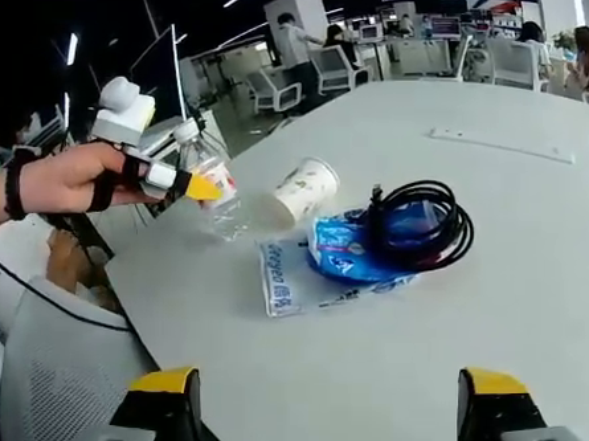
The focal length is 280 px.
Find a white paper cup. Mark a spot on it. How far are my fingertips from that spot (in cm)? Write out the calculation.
Where the fingertips would meet: at (344, 361), depth ≈ 12.8 cm
White paper cup: at (310, 186), depth ≈ 34.5 cm
Forward = object depth - fingertip depth = 34.5 - 12.8 = 21.7 cm
Right of the fingertips ≈ -2.5 cm
Down from the fingertips ≈ -13.2 cm
Distance = √(forward² + right² + down²) = √(21.7² + (-2.5)² + (-13.2)²) = 25.5 cm
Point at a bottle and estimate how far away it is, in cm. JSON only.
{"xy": [200, 156], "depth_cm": 31.1}
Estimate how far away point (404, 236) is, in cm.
25.6
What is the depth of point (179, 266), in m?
0.37
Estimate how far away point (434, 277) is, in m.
0.25
